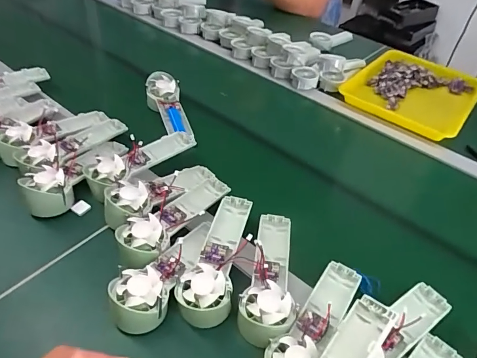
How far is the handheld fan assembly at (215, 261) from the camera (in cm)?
46.5
